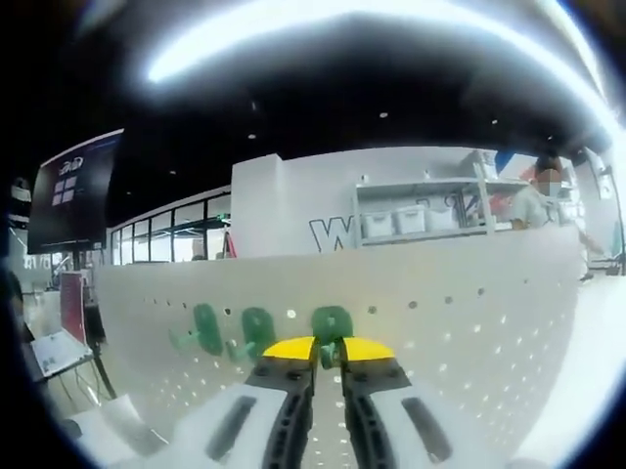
Prompt: How far away does the spot at pixel (429,189) sit from the point where this was shot? Measure in m. Format: JSON
Response: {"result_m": 2.16}

Prompt: Is the spot at pixel (328,203) in excess of 4.1 metres from the lens? Format: JSON
Response: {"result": false}

Prompt: How far does the camera sit from the spot at pixel (336,244)? Measure in m. Format: JSON
Response: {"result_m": 2.66}

Prompt: Estimate the camera's range to the spot at pixel (335,130). Measure in m. Format: JSON
Response: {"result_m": 2.34}

Prompt: How far is it from the spot at pixel (336,244) over to the spot at pixel (328,203)? Measure in m. Format: JSON
Response: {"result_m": 0.56}

Prompt: Camera-to-spot at pixel (334,150) range? Measure in m. Format: JSON
Response: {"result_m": 2.78}

Prompt: Are the camera and the spot at pixel (285,238) more than 2 metres apart? Format: JSON
Response: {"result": true}

Prompt: Camera-to-spot at pixel (380,166) range? Measure in m. Format: JSON
Response: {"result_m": 2.61}

